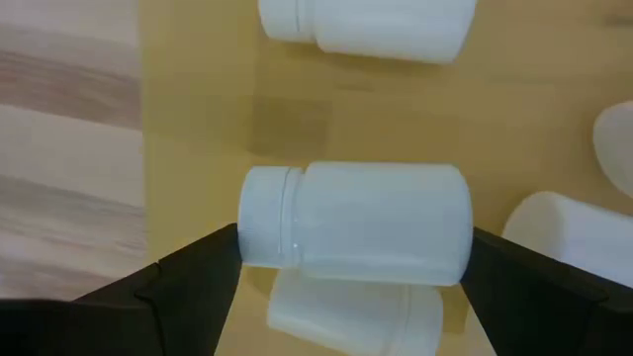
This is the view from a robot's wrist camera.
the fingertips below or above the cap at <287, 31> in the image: below
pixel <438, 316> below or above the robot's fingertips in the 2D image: below
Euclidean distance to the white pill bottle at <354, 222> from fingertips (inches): 0.8
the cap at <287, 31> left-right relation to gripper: left
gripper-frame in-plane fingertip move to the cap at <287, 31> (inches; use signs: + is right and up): [-0.8, 2.6]
